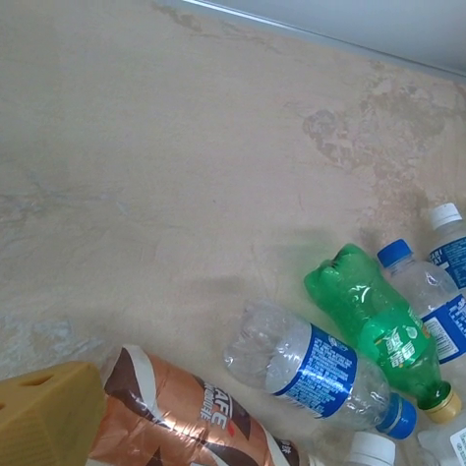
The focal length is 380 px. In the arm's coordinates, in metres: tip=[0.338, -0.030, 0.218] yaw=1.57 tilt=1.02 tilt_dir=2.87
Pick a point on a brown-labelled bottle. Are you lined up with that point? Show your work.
Brown-labelled bottle: at (176, 423)
Where the gripper would land if lowered straight down: (182, 410)
Gap right in the image ~ -0.002 m
Gap up in the image ~ -0.006 m
Image right, in the arm's axes = (cos(yaw), sin(yaw)) = (cos(1.57), sin(1.57)) = (0.001, 1.000)
Image up, in the arm's axes = (-sin(yaw), cos(yaw)) = (-1.000, 0.001)
Move = gap right * image right + gap up * image up = -0.002 * (0.001, 1.000) + (-0.006) * (-1.000, 0.001) = (0.006, -0.002) m
New position = tip + move = (0.338, -0.030) + (0.006, -0.002) = (0.344, -0.032) m
Length of the move = sqrt(0.006**2 + (-0.002)**2) = 0.006 m
Lined up (within 0.02 m)? 0.006 < 0.02, so yes
